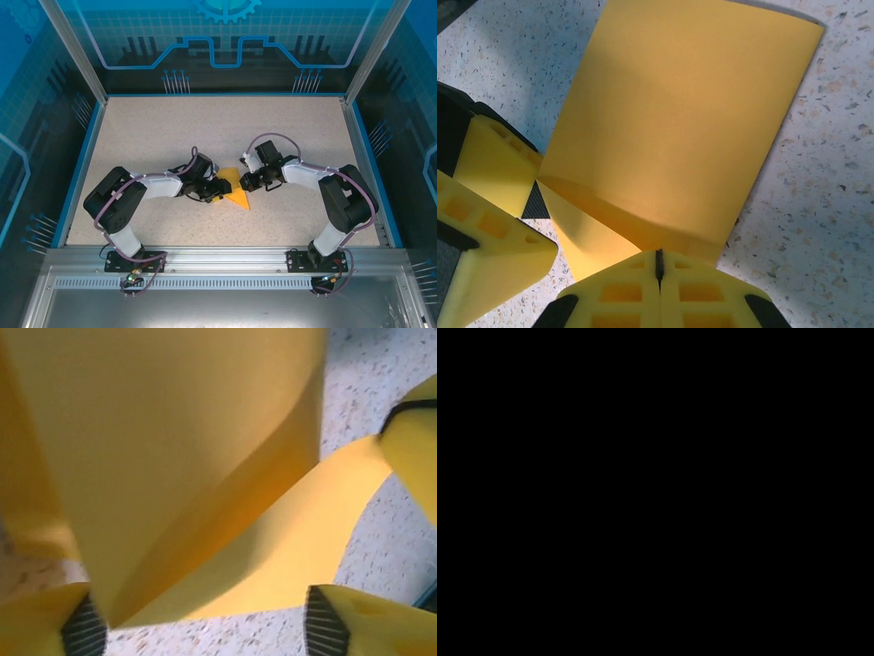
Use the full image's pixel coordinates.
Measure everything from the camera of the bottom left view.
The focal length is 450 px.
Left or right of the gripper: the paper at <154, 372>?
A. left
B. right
A.

